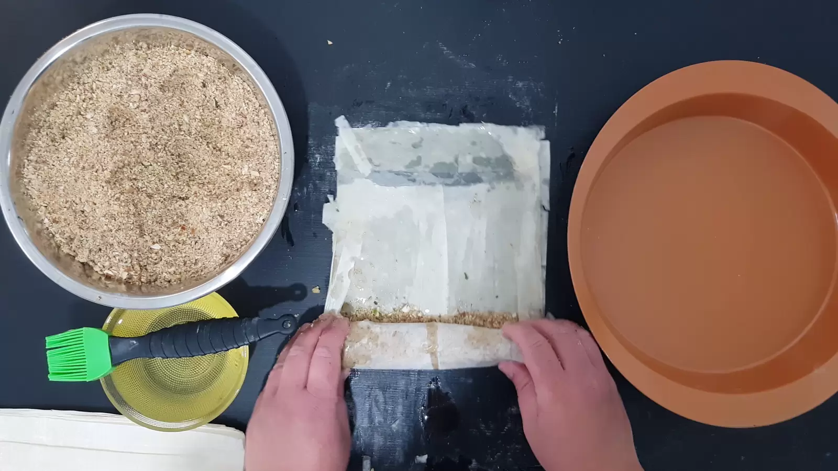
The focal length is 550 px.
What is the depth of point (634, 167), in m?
0.447
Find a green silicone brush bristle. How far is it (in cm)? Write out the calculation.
Location: (78, 355)
Opposite edges: (47, 359), (110, 350)
Span in the image = √((110 − 47)² + (359 − 350)²) = 64 px
Actual span ≈ 4.6 cm
Distance = focal length × actual span / span in the image = 550 × 4.6 / 64 = 39.5 cm
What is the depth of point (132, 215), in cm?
41.5
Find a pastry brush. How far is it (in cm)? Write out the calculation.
Location: (153, 344)
Opposite edges: (48, 359), (296, 323)
Span in the image = √((296 − 48)² + (359 − 323)²) = 251 px
Actual span ≈ 18.3 cm
Distance = focal length × actual span / span in the image = 550 × 18.3 / 251 = 40.1 cm
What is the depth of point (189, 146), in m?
0.421
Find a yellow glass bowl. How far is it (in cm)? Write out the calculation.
Location: (174, 376)
Opposite edges: (103, 388), (247, 351)
Span in the image = √((247 − 103)² + (388 − 351)²) = 149 px
Actual span ≈ 12.1 cm
Distance = focal length × actual span / span in the image = 550 × 12.1 / 149 = 44.7 cm
